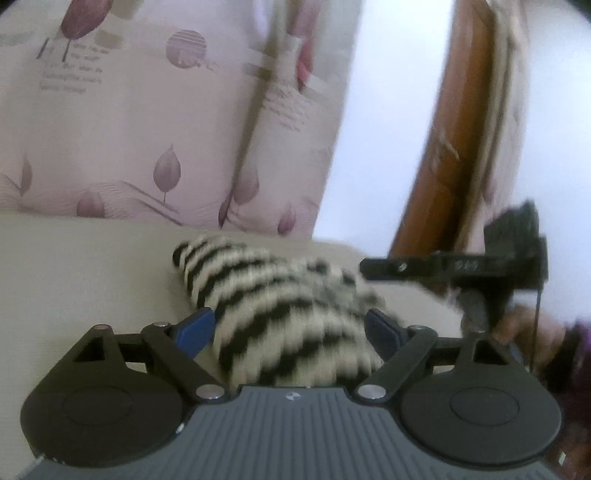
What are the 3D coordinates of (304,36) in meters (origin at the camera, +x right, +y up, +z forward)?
(0.024, 0.390, 0.399)

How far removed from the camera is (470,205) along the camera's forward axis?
3.572ft

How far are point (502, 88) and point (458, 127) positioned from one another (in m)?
0.430

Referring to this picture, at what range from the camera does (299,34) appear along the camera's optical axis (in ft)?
1.291

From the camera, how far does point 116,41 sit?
26.9cm

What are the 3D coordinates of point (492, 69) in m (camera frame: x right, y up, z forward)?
(1.048, 0.923, 0.913)

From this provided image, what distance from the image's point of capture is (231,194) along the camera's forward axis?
550 millimetres

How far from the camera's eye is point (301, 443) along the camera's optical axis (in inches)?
1.75

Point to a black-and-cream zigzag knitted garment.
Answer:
(281, 307)

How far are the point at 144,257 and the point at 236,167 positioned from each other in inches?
10.59

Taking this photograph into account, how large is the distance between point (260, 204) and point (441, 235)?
100.0 centimetres

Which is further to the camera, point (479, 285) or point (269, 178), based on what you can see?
point (269, 178)

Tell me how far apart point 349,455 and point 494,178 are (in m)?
1.423

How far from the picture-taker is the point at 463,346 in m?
0.077

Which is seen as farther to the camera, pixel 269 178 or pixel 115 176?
pixel 269 178

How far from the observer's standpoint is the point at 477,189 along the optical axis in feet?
3.481

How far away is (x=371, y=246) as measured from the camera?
2.993 feet

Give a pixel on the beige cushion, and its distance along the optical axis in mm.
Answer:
[74,277], 240 mm

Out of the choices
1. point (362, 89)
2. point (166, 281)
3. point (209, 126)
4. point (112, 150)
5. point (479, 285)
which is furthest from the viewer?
point (362, 89)
